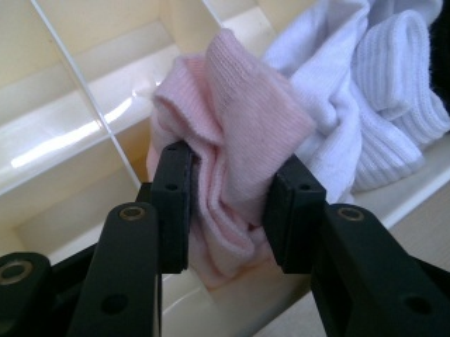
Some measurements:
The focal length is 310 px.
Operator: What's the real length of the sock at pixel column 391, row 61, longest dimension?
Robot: 1.6 in
